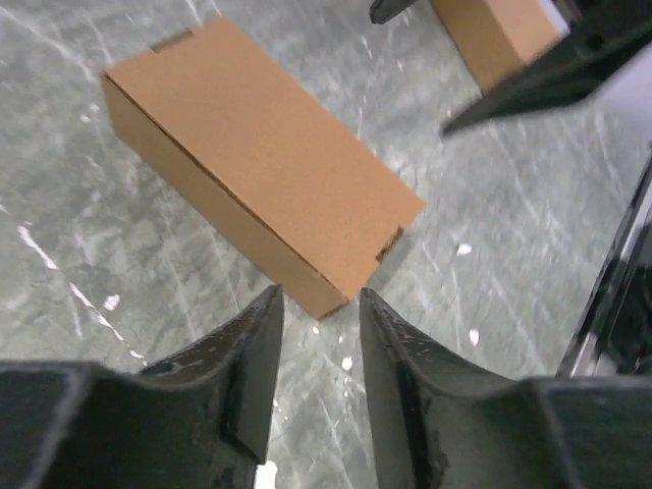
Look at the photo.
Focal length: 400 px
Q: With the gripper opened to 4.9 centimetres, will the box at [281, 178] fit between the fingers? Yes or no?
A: no
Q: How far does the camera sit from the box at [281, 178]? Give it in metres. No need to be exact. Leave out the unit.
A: 0.22
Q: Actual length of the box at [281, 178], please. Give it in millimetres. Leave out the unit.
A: 178
